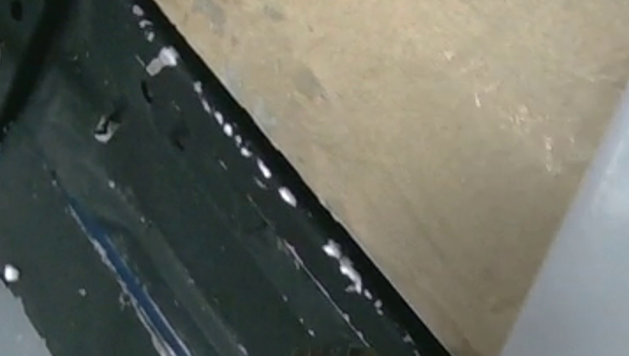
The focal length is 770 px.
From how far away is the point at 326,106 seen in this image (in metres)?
0.177

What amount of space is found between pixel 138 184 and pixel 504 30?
0.113 meters

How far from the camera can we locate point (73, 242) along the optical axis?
0.234 metres

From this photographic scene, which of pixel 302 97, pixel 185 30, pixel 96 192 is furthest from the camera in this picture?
pixel 96 192

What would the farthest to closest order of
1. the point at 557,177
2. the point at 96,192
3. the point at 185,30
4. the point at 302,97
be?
the point at 96,192, the point at 185,30, the point at 302,97, the point at 557,177

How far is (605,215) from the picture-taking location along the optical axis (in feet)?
0.401

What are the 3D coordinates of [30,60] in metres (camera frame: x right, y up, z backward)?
(-0.083, 0.034, -0.231)

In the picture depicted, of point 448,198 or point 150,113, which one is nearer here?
point 448,198

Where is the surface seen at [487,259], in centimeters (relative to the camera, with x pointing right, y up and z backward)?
(3.5, -1.7, -15.5)

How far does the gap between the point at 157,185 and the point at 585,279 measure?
124 millimetres

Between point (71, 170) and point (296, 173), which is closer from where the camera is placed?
point (296, 173)

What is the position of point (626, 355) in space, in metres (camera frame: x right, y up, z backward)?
(0.051, -0.029, -0.121)

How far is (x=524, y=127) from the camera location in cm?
14.7

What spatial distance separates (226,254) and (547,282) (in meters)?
0.092

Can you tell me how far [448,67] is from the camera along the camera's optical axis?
0.156 m

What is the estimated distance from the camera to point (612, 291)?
0.122m

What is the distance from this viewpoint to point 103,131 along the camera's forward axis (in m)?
0.220

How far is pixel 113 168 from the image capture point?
22.1 cm

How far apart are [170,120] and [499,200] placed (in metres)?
0.095

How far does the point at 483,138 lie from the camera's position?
0.153 metres

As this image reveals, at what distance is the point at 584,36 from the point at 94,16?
0.139 m

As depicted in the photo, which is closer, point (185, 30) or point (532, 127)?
point (532, 127)

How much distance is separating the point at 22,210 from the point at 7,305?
36 mm
